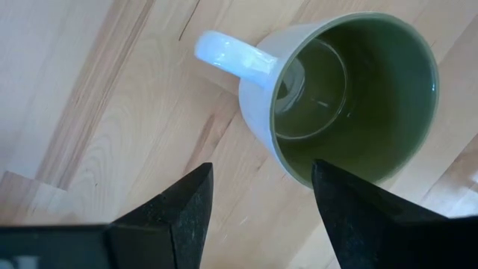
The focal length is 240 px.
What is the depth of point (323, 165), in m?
0.101
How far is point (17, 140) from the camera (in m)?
0.186
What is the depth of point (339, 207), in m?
0.081
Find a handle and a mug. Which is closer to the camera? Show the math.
Handle: pixel (221, 51), depth ≈ 11.5 cm
Mug: pixel (337, 75), depth ≈ 20.0 cm
Comparison: 11.5 < 20.0
Closer to the camera: handle
